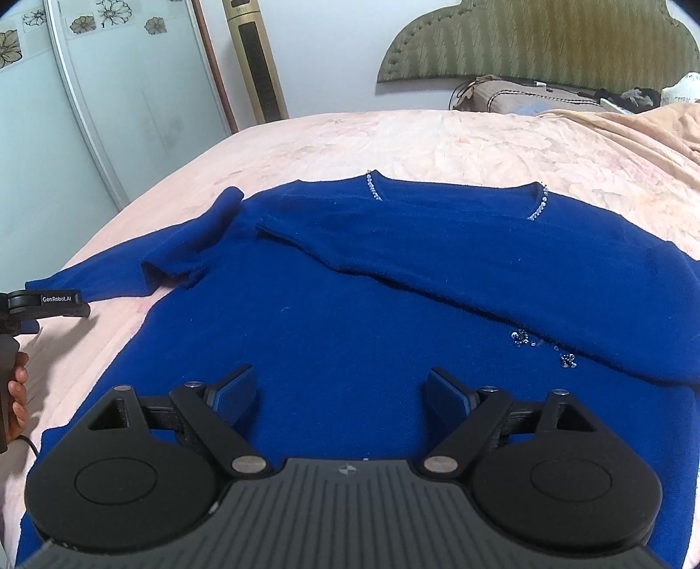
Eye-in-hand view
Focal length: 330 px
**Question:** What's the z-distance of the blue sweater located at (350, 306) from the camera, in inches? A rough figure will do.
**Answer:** About 9 in from the camera.

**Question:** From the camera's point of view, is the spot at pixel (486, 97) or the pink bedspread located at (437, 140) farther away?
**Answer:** That would be the spot at pixel (486, 97).

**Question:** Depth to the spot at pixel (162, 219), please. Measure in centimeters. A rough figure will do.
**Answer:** Maybe 40 cm.

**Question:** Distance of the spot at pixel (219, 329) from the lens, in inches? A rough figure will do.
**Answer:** It's about 9 in away.

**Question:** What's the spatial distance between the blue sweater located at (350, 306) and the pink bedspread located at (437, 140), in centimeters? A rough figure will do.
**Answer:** 34 cm

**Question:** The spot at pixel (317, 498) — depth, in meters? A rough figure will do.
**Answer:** Its depth is about 0.05 m.

